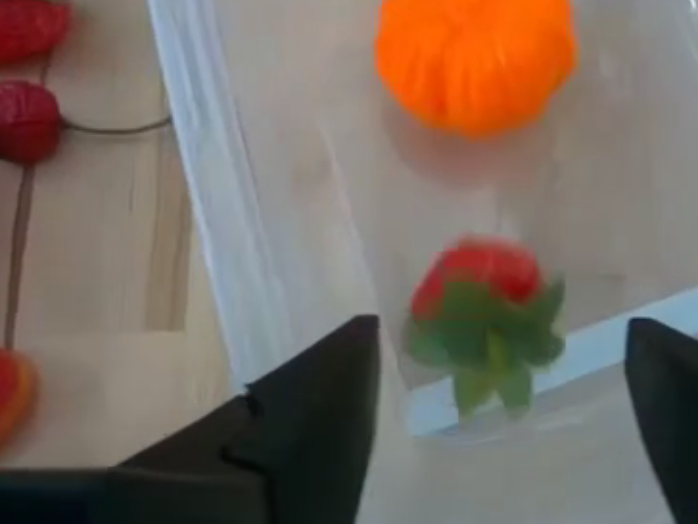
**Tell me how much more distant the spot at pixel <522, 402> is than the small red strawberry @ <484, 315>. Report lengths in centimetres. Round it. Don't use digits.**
three centimetres

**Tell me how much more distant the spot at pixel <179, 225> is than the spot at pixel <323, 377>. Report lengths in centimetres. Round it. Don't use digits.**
ten centimetres

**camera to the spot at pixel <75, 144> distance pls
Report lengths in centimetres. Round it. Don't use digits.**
nineteen centimetres

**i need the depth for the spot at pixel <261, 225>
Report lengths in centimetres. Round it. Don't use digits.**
eighteen centimetres

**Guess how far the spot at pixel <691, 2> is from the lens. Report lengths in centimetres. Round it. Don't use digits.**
eighteen centimetres

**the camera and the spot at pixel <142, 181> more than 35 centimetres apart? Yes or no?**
no

